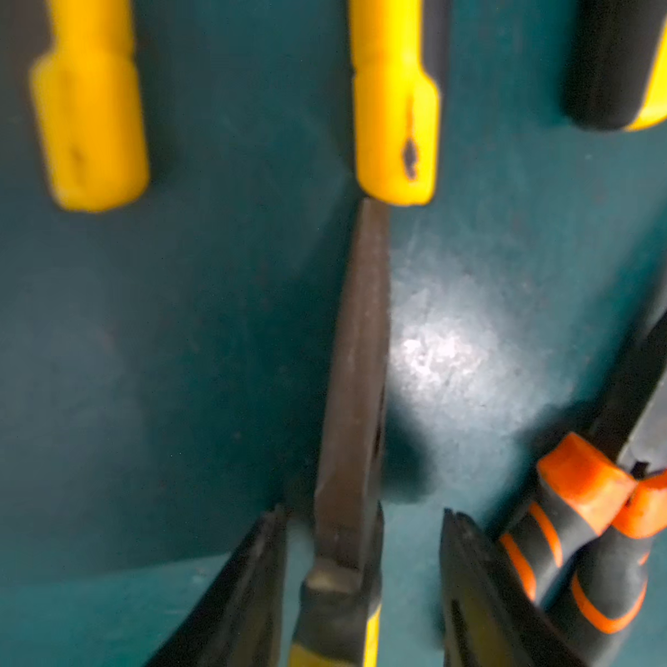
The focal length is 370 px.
Q1. Move the end effector until it points at the long-nosed yellow pliers at (351, 375) — how far in each direction, sideways and vertical?
A1. Left by 0.3 cm, up by 4.9 cm

